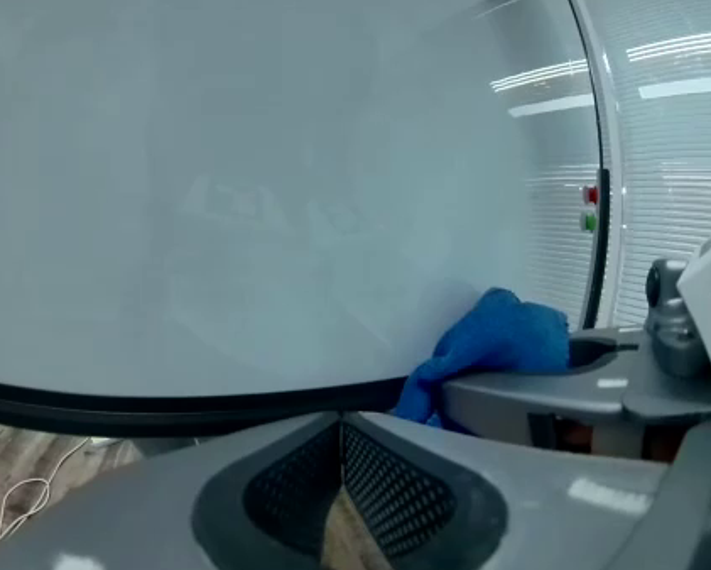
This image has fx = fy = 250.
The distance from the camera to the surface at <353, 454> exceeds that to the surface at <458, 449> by 2.4cm.
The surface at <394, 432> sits 8.3cm from the camera.
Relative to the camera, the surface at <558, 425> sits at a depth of 7.5cm.
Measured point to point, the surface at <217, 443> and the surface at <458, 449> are 7.7cm apart.
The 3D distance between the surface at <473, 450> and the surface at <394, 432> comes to 2.7cm.
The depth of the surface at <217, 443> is 6.8cm.
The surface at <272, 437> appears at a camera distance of 7.7cm.
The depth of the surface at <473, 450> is 6.7cm.
